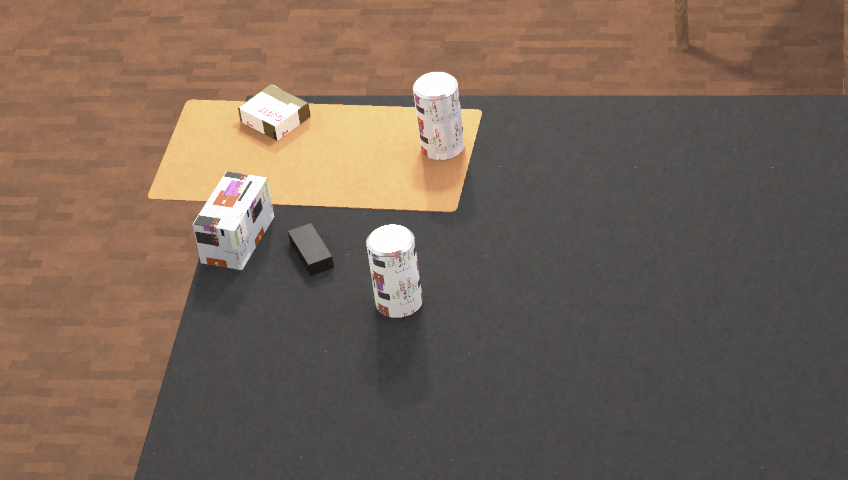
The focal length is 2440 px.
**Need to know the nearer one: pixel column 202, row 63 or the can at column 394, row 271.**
The can at column 394, row 271 is closer to the camera.

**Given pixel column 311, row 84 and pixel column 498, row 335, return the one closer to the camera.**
Closer: pixel column 498, row 335

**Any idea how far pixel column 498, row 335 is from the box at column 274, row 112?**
I get 0.60 m.

